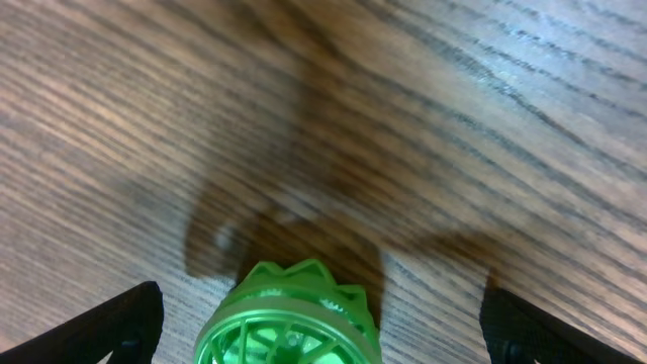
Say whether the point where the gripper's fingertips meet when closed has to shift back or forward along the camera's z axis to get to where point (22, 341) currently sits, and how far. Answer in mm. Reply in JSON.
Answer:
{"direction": "forward", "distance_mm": 30}

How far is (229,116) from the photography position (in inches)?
3.49

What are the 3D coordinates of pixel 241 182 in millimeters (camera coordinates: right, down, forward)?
(-24, 0, 94)

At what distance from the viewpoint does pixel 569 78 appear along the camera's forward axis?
75 millimetres

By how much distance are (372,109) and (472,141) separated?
2.6cm

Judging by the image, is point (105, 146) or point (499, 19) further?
point (105, 146)

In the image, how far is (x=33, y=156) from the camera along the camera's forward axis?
10.0cm

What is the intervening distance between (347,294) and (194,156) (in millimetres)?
59

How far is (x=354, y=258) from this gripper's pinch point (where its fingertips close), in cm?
1.5

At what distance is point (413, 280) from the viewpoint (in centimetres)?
9.6

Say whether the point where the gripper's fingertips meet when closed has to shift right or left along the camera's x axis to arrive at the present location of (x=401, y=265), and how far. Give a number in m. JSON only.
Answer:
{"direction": "right", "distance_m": 0.023}

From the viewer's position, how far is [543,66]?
75mm

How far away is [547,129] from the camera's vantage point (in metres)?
0.079

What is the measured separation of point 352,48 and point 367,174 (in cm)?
3.2

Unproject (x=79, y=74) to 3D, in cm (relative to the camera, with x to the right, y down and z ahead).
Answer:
(-6.8, -3.0, 9.0)

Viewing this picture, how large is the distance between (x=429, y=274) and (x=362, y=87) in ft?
0.184

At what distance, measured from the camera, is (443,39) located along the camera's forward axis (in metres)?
0.076

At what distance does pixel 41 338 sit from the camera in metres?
0.062

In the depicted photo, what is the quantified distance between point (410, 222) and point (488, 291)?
3.1cm

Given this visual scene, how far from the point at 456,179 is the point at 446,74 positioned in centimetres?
2.7

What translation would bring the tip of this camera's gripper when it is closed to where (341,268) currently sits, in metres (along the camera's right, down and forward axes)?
(0.006, -0.008, 0.003)

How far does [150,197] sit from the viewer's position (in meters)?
0.099

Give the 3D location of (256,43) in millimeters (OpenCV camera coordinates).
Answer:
(-17, -35, 82)
